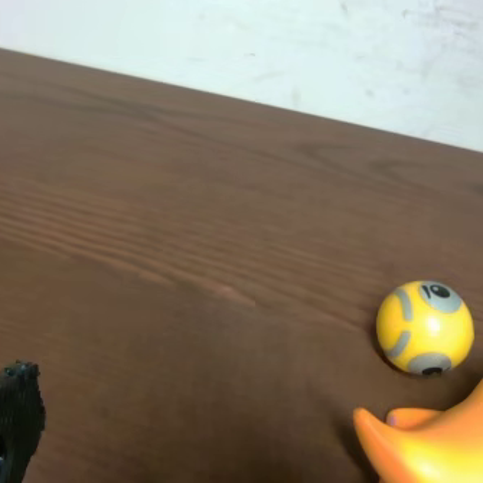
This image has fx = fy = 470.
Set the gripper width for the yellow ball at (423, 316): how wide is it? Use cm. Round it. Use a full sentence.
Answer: Side to side, the width of the yellow ball at (423, 316) is about 6 centimetres.
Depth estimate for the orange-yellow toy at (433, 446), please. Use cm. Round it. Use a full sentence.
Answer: The distance from the camera to the orange-yellow toy at (433, 446) is 20 centimetres.
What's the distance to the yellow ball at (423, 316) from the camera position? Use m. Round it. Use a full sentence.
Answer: From where the picture was taken, the yellow ball at (423, 316) is about 0.27 metres away.
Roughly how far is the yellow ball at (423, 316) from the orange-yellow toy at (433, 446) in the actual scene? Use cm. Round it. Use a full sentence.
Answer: Between the yellow ball at (423, 316) and the orange-yellow toy at (433, 446), the distance is 9 centimetres.
